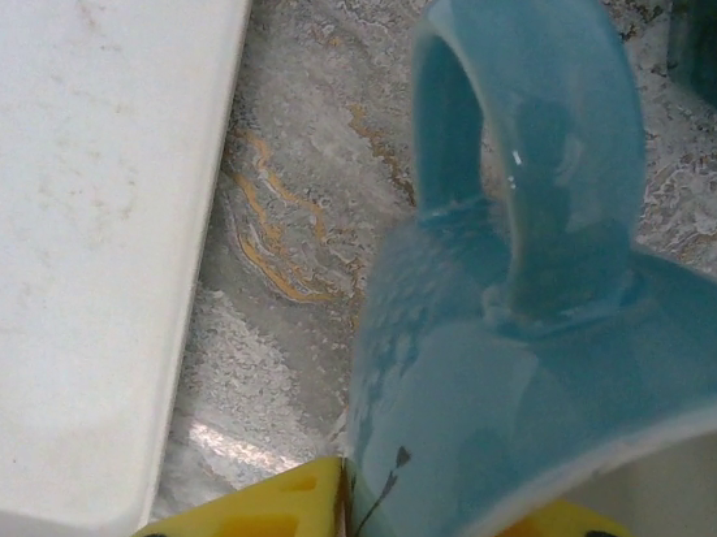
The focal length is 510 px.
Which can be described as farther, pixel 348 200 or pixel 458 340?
pixel 348 200

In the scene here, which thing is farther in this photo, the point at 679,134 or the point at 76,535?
the point at 76,535

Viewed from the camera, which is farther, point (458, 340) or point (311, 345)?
point (311, 345)

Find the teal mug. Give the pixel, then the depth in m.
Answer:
[539, 364], 0.056 m

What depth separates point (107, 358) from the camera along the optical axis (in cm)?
16.9

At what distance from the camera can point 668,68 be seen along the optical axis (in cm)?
14.8

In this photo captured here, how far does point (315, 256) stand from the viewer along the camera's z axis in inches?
6.42

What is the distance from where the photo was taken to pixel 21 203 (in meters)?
0.159

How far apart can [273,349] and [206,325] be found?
2.4cm

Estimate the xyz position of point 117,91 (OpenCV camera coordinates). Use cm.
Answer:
(-7.0, -5.2, 15.1)

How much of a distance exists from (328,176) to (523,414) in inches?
4.59

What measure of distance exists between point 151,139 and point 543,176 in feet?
0.430

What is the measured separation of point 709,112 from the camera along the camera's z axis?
0.492 ft

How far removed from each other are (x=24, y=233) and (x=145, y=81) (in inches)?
2.44

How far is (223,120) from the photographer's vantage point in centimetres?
14.6

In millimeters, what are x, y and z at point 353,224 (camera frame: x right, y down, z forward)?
(-2, -14, 160)

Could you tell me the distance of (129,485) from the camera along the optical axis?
0.178m

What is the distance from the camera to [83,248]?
0.529 feet
